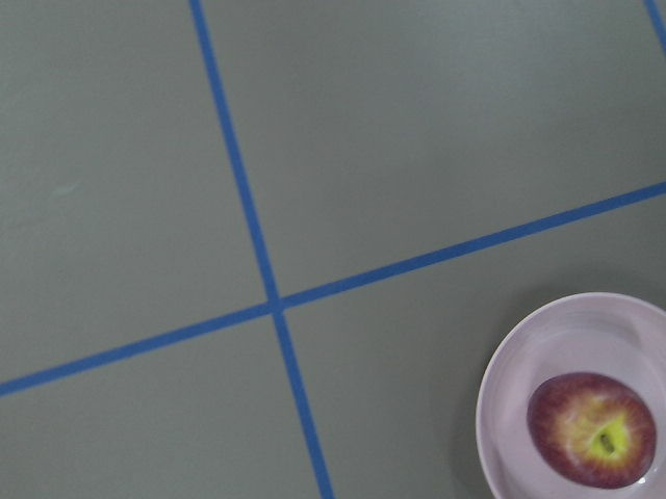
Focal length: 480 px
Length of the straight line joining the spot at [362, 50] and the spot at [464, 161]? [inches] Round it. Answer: 5 inches.
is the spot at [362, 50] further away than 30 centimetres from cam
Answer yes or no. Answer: Yes.
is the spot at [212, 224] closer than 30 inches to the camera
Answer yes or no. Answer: Yes.
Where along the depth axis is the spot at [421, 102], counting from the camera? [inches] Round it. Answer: 17 inches.
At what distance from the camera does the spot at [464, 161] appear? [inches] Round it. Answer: 17 inches.
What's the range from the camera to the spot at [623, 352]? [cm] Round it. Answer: 39 centimetres.
